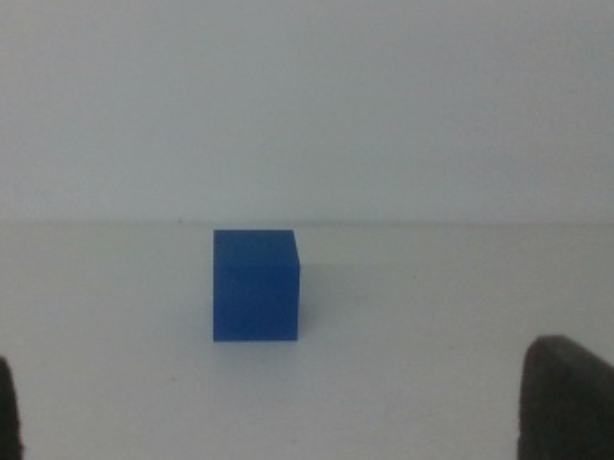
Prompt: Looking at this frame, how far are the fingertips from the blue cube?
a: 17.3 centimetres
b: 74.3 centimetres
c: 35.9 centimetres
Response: c

